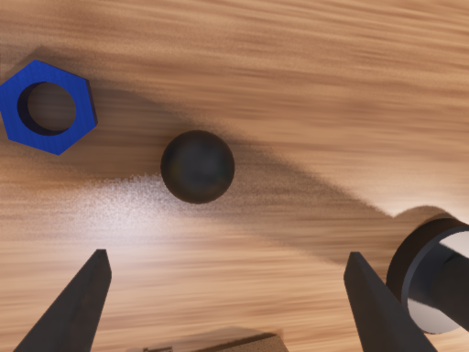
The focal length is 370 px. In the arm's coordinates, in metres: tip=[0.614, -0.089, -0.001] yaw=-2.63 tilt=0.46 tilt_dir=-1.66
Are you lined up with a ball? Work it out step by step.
Ball: at (197, 167)
Spot straight below the gripper: (189, 195)
Error right in the picture ≈ 0.003 m
Error up in the picture ≈ 0.016 m
Picture right, in the arm's axes = (cos(yaw), sin(yaw)) = (cos(-2.63), sin(-2.63)) = (-0.872, -0.490)
Picture up, in the arm's axes = (-sin(yaw), cos(yaw)) = (0.490, -0.872)
Move = error right * picture right + error up * picture up = 0.003 * (-0.872, -0.490) + 0.016 * (0.490, -0.872) = (0.005, -0.015) m
Goal = tip + move = (0.614, -0.089) + (0.005, -0.015) = (0.619, -0.104) m
Length of the move = sqrt(0.005^2 + (-0.015)^2) = 0.016 m
Lined up (within 0.02 m)? 0.016 < 0.02, so yes
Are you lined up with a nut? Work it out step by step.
Nut: at (21, 115)
Spot straight below the gripper: (189, 195)
Error right in the picture ≈ -0.076 m
Error up in the picture ≈ 0.039 m
Picture right, in the arm's axes = (cos(yaw), sin(yaw)) = (cos(-2.63), sin(-2.63)) = (-0.872, -0.490)
Picture up, in the arm's axes = (-sin(yaw), cos(yaw)) = (0.490, -0.872)
Move = error right * picture right + error up * picture up = -0.076 * (-0.872, -0.490) + 0.039 * (0.490, -0.872) = (0.085, 0.003) m
Goal = tip + move = (0.614, -0.089) + (0.085, 0.003) = (0.699, -0.086) m
Length of the move = sqrt(0.085^2 + 0.003^2) = 0.085 m
Lined up (within 0.02 m)? 0.085 >= 0.02, so no
